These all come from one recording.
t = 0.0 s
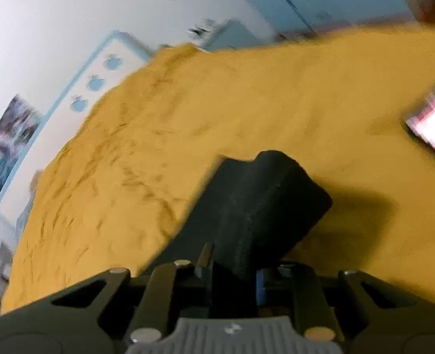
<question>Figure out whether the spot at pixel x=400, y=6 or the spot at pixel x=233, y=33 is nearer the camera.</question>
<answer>The spot at pixel x=400, y=6.</answer>
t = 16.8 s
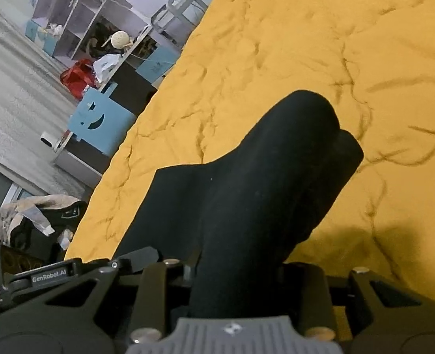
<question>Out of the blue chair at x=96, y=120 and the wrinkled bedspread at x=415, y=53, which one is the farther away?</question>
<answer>The blue chair.</answer>
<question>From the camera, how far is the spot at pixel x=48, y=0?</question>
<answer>Roughly 2.02m.</answer>
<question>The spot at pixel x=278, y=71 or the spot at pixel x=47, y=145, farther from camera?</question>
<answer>The spot at pixel x=47, y=145.</answer>
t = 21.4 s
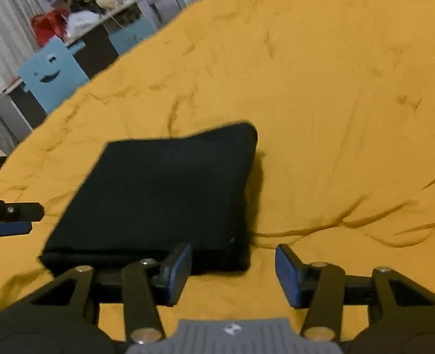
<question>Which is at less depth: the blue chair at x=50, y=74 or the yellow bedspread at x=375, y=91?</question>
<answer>The yellow bedspread.</answer>
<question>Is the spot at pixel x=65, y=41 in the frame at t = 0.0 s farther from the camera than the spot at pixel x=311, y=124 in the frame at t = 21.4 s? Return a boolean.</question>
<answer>True</answer>
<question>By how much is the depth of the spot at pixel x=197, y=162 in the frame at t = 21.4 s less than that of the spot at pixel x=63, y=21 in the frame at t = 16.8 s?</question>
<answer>1.95m.</answer>
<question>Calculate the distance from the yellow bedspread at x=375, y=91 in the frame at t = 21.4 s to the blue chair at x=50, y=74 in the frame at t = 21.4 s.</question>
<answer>Roughly 1.87m.</answer>
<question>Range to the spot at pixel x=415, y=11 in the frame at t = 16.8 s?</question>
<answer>Roughly 0.37m.</answer>
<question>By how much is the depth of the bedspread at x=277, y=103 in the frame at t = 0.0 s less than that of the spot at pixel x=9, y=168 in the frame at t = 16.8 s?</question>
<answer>1.97m.</answer>
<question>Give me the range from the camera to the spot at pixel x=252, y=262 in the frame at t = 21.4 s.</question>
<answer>Roughly 0.22m.</answer>
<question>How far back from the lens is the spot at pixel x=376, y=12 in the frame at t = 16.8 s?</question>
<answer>Roughly 0.45m.</answer>
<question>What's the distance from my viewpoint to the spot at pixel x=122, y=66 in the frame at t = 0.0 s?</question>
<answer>Roughly 1.77m.</answer>
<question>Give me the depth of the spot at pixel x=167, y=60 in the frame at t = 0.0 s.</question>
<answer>Roughly 1.27m.</answer>
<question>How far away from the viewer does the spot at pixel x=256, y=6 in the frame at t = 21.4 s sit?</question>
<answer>Roughly 0.83m.</answer>
